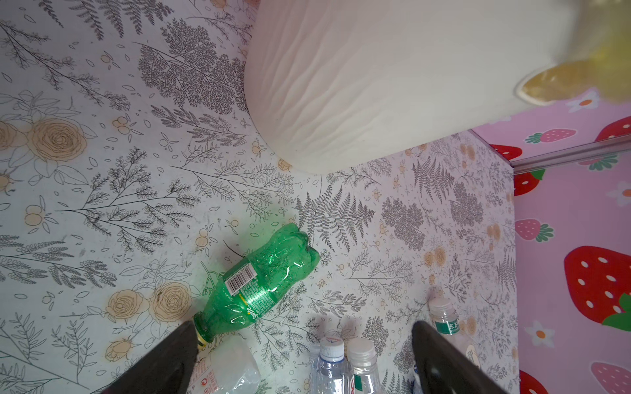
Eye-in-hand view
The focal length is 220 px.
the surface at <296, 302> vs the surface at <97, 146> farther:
surface at <296, 302>
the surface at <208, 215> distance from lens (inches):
10.5
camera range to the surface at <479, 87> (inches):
4.9
